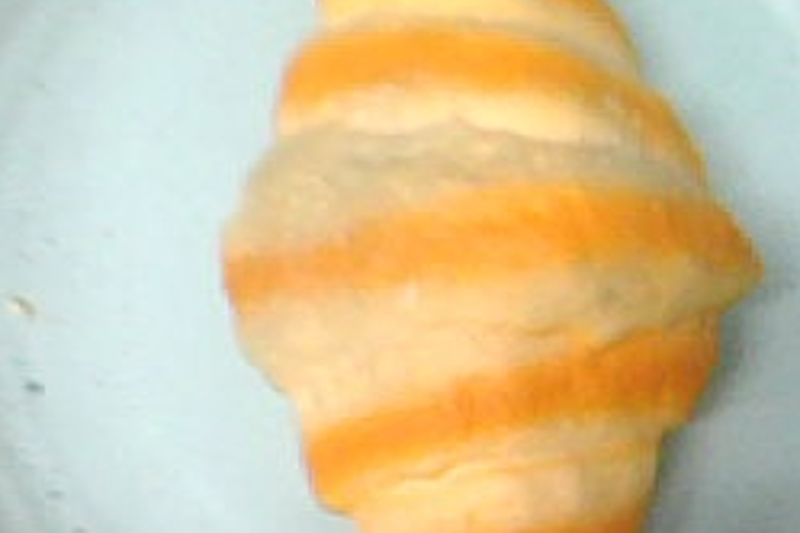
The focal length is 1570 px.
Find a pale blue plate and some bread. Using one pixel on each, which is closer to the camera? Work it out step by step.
Pale blue plate: pixel (65, 460), depth ≈ 26.4 cm
Bread: pixel (480, 252), depth ≈ 22.7 cm
Comparison: 22.7 < 26.4
Closer: bread
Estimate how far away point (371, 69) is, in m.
0.246
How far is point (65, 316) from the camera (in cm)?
27.1
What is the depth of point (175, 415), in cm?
26.8
